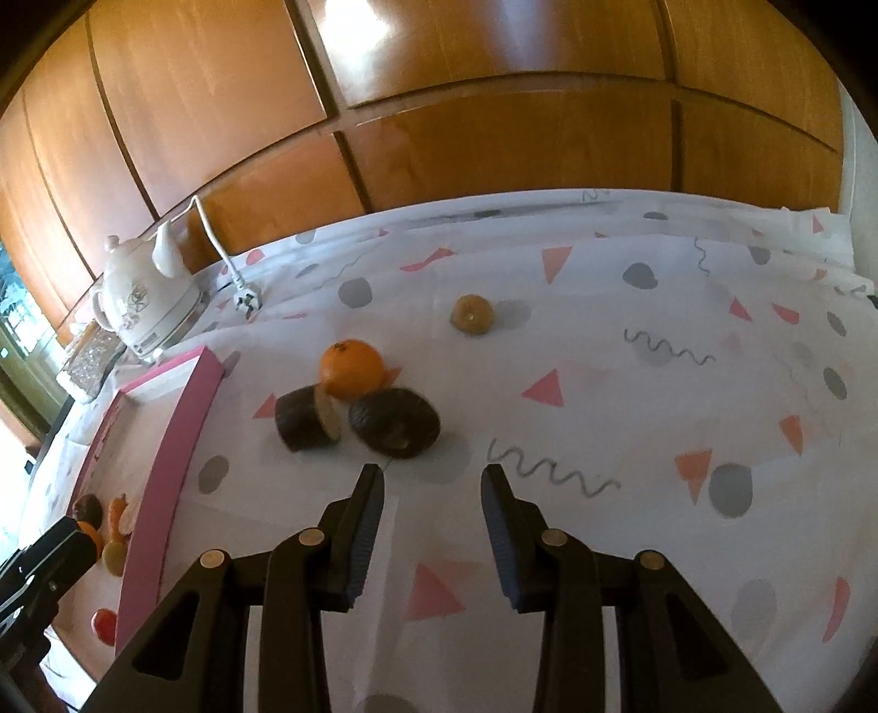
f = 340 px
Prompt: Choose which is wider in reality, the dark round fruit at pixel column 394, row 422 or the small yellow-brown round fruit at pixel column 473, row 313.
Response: dark round fruit

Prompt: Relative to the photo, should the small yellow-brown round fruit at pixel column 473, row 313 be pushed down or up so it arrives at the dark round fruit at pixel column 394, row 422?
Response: down

